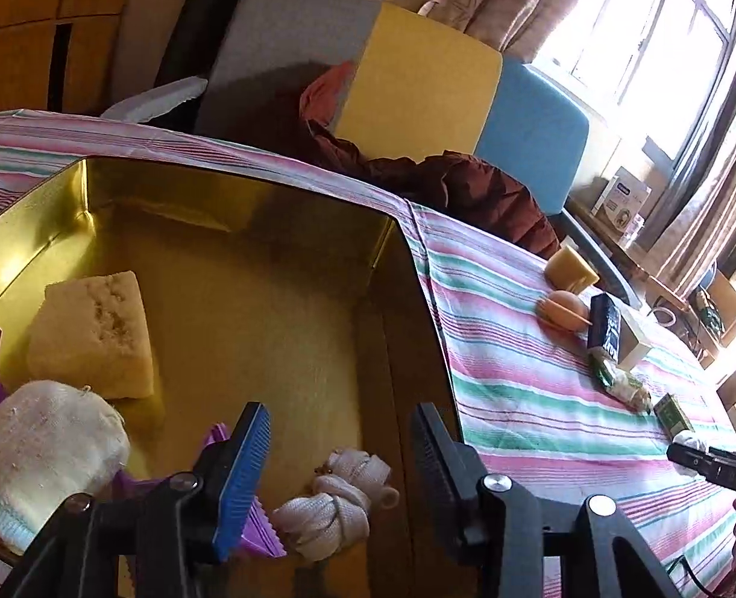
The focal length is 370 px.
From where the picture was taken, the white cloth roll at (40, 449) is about 82 mm away.
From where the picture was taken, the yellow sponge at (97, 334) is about 134 mm away.
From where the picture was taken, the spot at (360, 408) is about 207 mm away.
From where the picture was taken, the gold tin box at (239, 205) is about 280 mm away.
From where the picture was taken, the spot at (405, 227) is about 421 mm away.
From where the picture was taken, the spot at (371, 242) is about 305 mm away.
